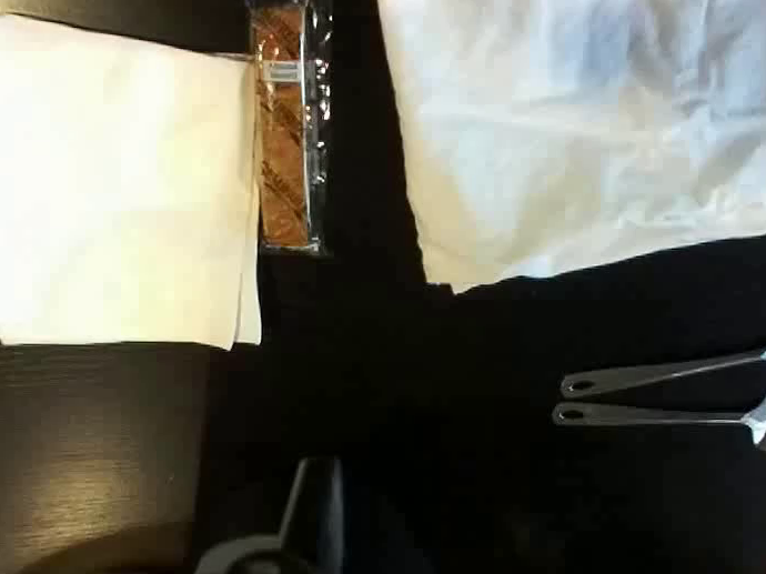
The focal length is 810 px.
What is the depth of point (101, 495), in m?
0.558
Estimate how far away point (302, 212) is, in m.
0.469
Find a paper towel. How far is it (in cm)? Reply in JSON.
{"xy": [93, 179], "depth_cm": 45.4}
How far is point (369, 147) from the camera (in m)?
0.472
